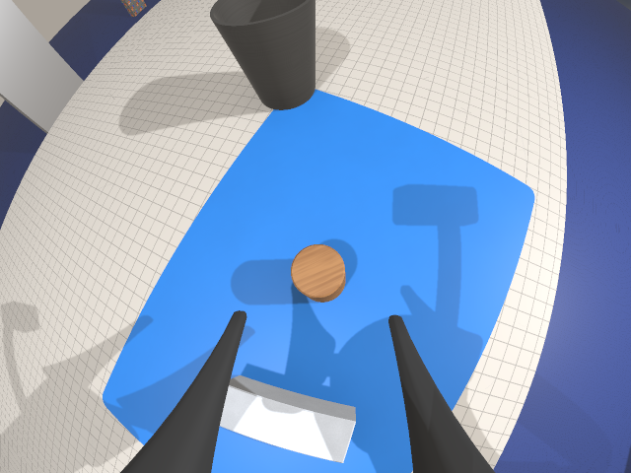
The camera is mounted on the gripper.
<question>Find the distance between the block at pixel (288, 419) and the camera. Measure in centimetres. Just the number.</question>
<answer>15.9</answer>
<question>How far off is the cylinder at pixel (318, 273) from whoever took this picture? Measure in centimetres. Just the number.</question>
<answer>18.2</answer>
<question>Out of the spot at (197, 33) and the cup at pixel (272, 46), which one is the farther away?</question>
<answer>spot at (197, 33)</answer>
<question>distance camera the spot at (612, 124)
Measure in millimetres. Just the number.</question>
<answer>989</answer>
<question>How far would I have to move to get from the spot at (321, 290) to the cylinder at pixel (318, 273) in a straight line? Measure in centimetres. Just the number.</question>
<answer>1.0</answer>
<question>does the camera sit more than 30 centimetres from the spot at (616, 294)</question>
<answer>yes</answer>
